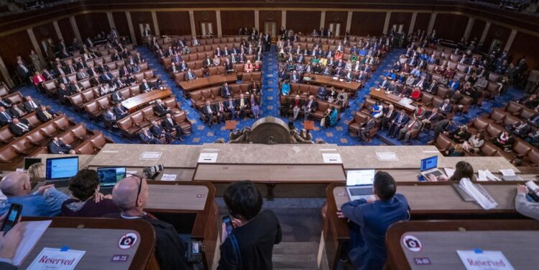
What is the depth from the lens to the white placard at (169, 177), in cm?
451.6
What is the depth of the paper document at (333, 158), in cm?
492.2
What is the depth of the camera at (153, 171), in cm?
445.7
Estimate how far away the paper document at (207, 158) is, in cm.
487.9
